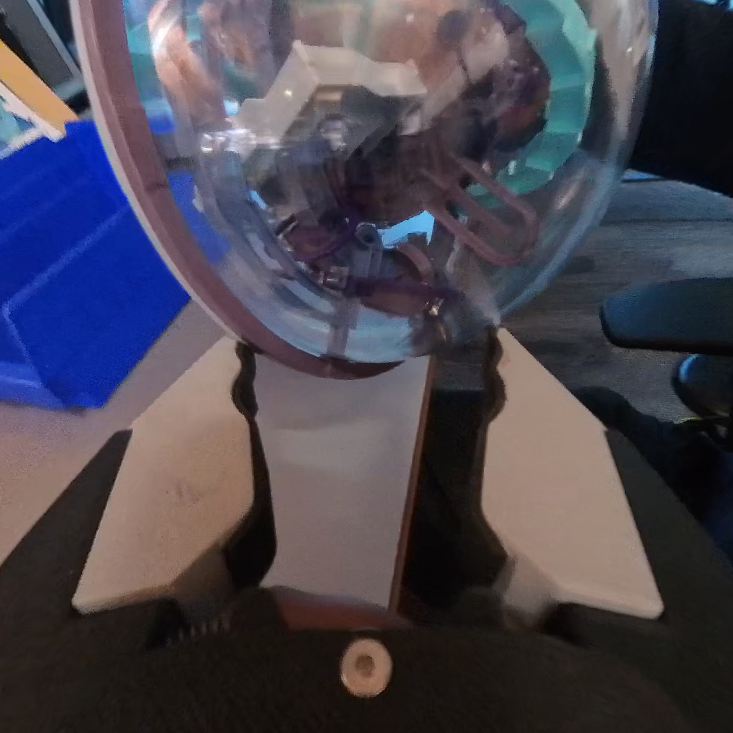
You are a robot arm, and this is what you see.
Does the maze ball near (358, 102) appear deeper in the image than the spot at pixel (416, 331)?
No
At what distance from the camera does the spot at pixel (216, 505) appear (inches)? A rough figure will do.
Roughly 3 in
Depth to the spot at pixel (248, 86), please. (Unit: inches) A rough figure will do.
Roughly 3 in
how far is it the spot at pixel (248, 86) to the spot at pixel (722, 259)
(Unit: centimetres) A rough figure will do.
Roughly 183 cm
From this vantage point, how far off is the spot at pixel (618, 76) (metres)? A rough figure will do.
Roughly 0.10 m
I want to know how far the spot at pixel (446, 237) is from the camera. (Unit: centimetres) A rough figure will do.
Roughly 10 cm
